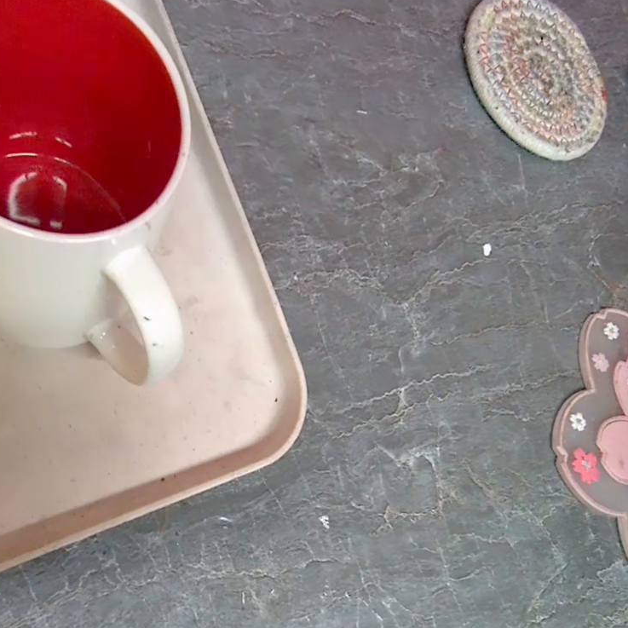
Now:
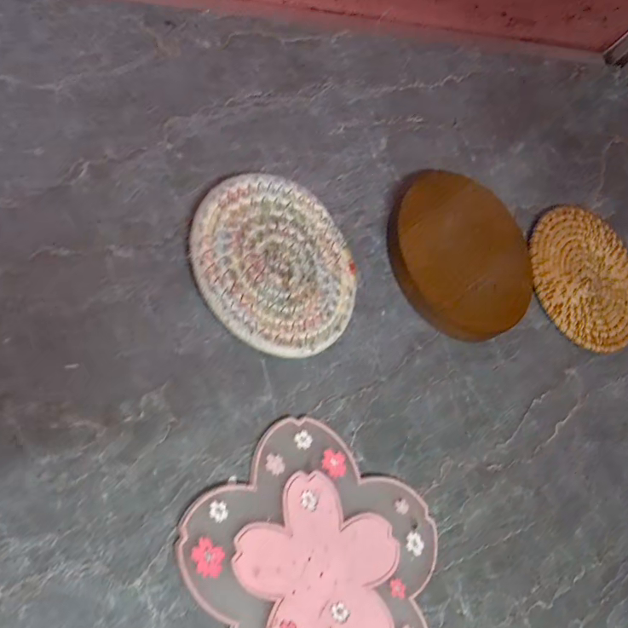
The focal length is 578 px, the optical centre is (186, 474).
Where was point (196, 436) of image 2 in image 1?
[459, 201]
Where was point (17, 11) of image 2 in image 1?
out of view
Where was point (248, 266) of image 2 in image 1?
[515, 67]
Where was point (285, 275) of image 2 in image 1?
[546, 84]
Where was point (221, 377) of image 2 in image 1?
[483, 159]
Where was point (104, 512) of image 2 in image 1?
[382, 239]
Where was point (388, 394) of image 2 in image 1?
[624, 217]
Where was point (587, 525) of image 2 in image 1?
out of view
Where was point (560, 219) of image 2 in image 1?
out of view
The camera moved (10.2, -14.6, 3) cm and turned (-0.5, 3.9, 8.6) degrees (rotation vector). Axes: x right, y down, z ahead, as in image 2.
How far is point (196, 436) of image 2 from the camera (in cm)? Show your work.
In image 1: (459, 201)
Lens distortion: small, but non-square pixels can throw off triangulation
Depth ~ 29.8 cm
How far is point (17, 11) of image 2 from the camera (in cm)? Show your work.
In image 1: out of view, so can't triangulate
Depth ~ 31.8 cm
